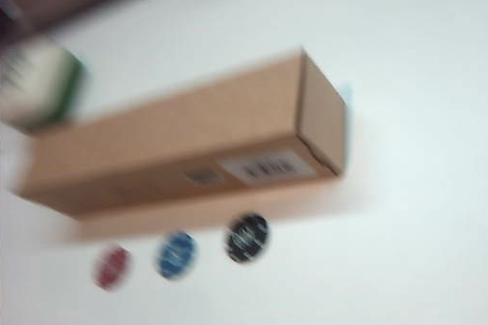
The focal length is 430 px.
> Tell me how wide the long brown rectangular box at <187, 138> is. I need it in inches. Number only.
3.3
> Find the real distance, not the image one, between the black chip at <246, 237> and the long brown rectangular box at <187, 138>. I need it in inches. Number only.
3.2
